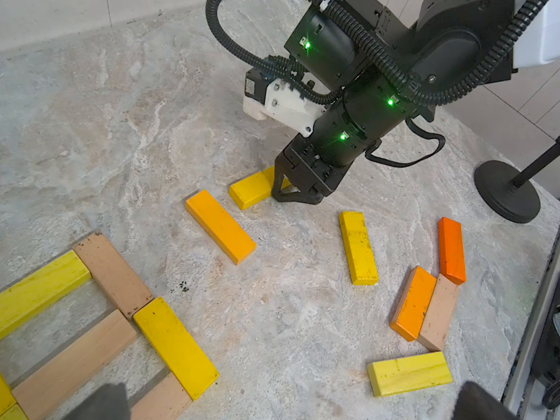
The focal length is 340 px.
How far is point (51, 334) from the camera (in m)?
0.296
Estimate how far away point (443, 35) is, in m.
0.245
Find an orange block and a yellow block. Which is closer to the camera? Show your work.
Orange block: at (418, 289), depth ≈ 41.1 cm
Yellow block: at (15, 306), depth ≈ 29.0 cm
Comparison: 29.0 < 41.1
Answer: yellow block
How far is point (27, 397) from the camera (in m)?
0.263
